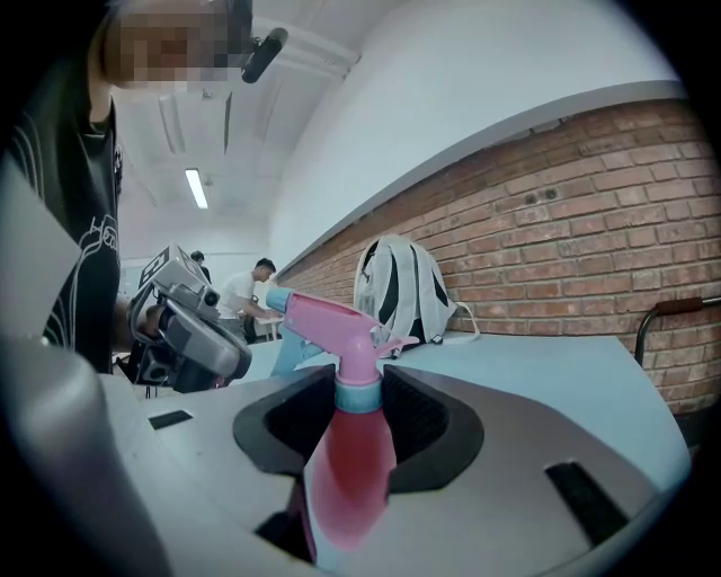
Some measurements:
pixel column 222, row 268 minus pixel column 297, row 220 depth - 140.1 cm.
pixel column 401, row 193 camera range - 81.7 cm.
lens-to-pixel column 375, row 131 distance - 73.3 cm.
pixel column 373, row 263 depth - 54.9 cm.
closer to viewer pixel column 300, row 269 vs pixel column 430, row 149 - Pixel column 430, row 149.
